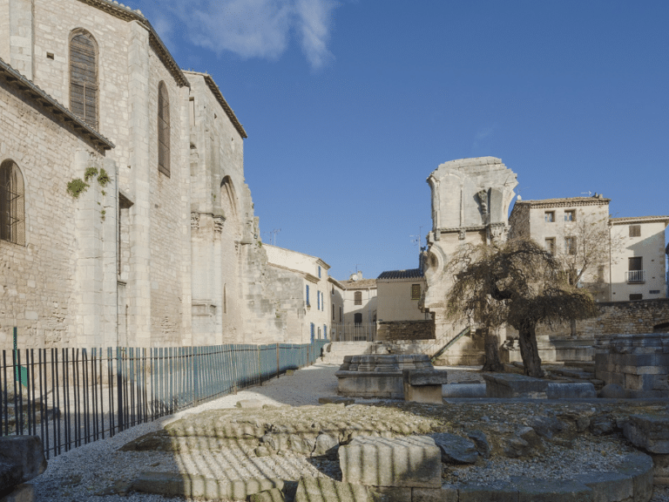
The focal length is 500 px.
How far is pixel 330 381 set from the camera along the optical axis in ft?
47.1

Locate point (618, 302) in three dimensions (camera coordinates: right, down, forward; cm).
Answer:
(1601, 293, 2823)

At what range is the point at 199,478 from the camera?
4.67 metres

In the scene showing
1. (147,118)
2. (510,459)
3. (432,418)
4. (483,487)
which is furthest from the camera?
(147,118)

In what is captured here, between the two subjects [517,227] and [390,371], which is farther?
[517,227]

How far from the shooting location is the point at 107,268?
12.9 metres

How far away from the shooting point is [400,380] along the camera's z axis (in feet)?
35.3

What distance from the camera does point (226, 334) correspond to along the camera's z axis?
22267 millimetres

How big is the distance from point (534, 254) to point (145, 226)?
1166 cm

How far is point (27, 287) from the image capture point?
10768 mm

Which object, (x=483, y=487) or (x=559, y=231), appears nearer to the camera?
(x=483, y=487)

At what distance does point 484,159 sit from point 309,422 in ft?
71.4

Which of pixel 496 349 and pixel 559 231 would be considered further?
pixel 559 231

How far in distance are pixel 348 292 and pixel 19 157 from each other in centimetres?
4096

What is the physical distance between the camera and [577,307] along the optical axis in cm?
1267

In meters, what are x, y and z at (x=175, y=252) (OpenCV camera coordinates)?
(-5.95, 0.05, 18.47)

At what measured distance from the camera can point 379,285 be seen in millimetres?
39155

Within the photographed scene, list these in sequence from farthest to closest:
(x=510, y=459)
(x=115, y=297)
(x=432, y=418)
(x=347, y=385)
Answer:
(x=115, y=297) → (x=347, y=385) → (x=432, y=418) → (x=510, y=459)

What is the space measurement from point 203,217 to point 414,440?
645 inches

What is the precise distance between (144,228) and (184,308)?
4.42 meters

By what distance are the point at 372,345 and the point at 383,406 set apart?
610 inches

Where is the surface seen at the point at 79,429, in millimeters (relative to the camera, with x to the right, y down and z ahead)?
(-3218, 2251, 6218)

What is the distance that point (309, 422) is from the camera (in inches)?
237
